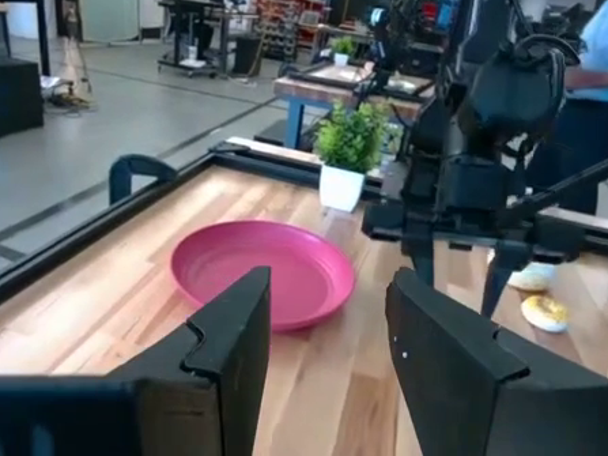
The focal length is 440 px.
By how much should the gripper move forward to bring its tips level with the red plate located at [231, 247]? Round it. Roughly 15 inches
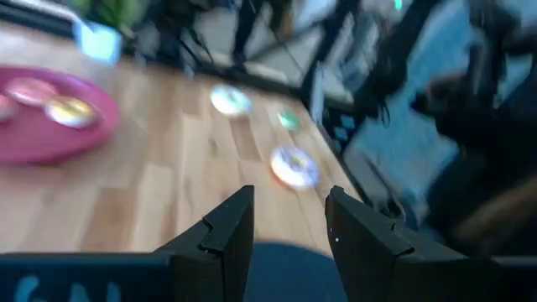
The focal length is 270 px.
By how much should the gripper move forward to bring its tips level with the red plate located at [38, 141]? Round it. Roughly 8 inches
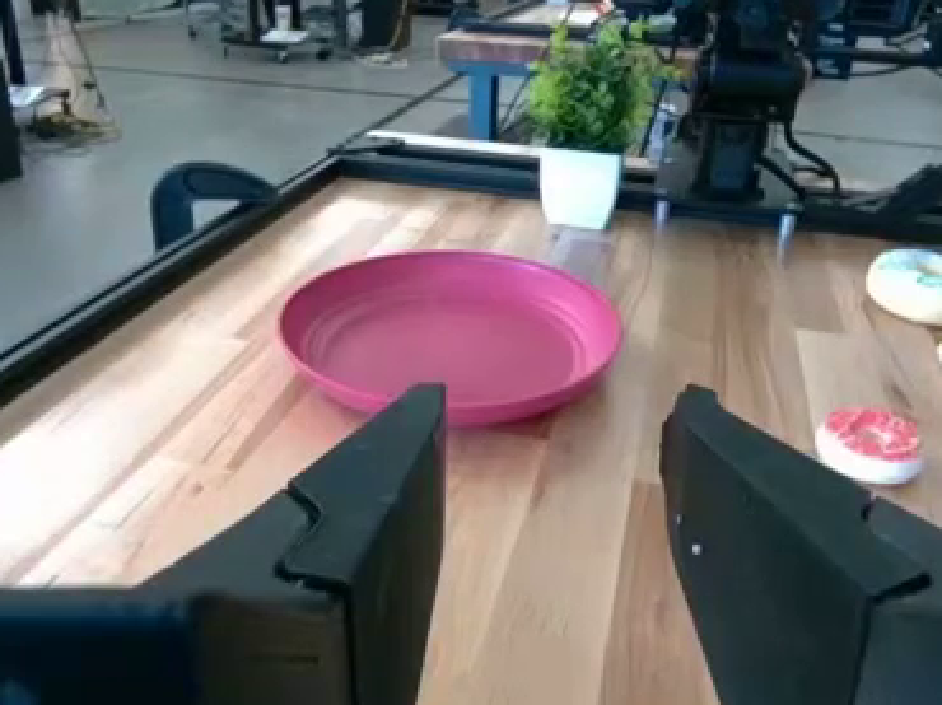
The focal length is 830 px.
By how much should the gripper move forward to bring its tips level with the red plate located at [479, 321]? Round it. Roughly 15 inches
